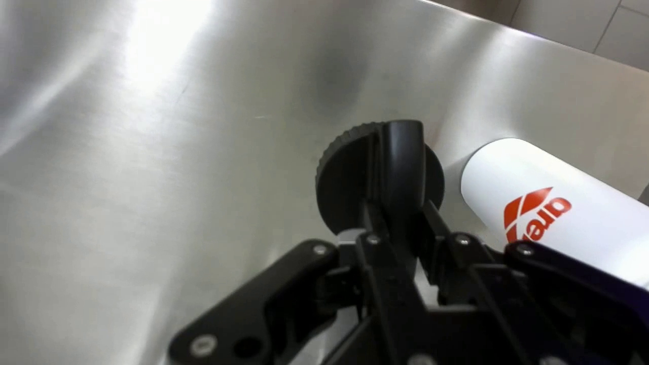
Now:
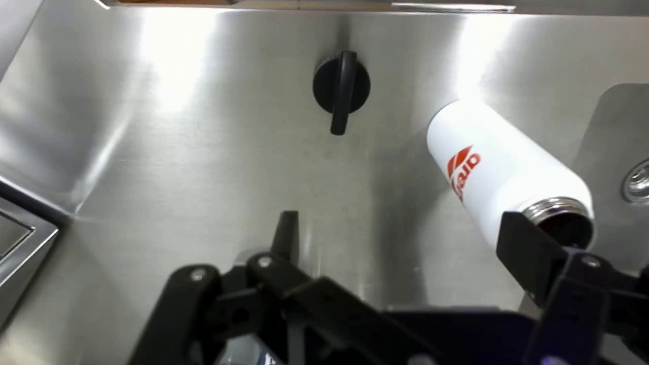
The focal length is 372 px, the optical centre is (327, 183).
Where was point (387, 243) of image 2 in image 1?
hidden
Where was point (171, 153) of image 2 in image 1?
[137, 118]
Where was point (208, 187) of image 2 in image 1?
[175, 174]
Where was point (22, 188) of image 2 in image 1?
out of view
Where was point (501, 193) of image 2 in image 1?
[621, 254]
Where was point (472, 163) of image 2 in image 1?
[558, 210]
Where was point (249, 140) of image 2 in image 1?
[247, 125]
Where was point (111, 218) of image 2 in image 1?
[27, 187]
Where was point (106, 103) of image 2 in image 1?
[67, 28]
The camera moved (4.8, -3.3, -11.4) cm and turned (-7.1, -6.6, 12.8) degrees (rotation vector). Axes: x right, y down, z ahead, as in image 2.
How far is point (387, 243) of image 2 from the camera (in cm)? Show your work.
Same point in image 1: hidden, so can't triangulate
Depth ≈ 57.3 cm
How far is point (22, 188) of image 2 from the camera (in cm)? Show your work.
Same point in image 1: out of view, so can't triangulate
Depth ≈ 51.6 cm
